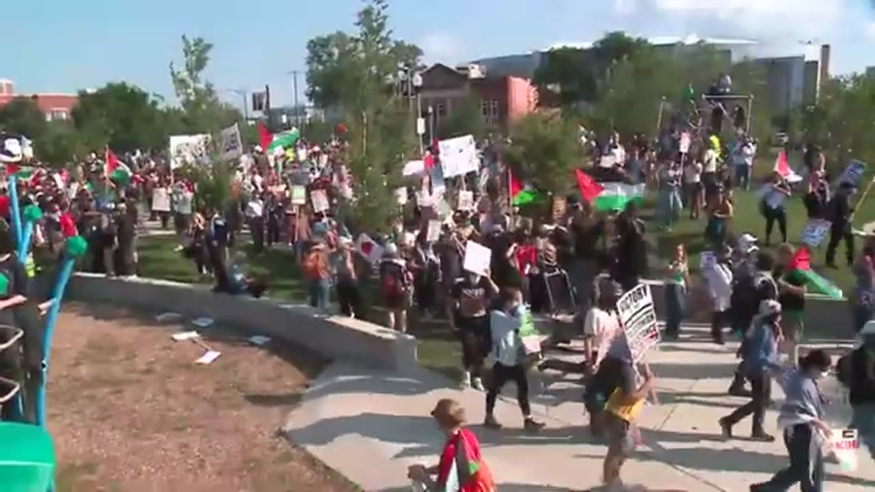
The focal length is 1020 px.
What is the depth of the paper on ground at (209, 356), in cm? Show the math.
Edge pixels: (194, 362), (221, 352)
Actual size ≈ 38.7 cm
Size in pixels = √((221 - 194)² + (362 - 352)²) = 29 px
Distance = focal length · actual size / size in pixels = 1020 · 38.7 / 29 = 1361.2 cm
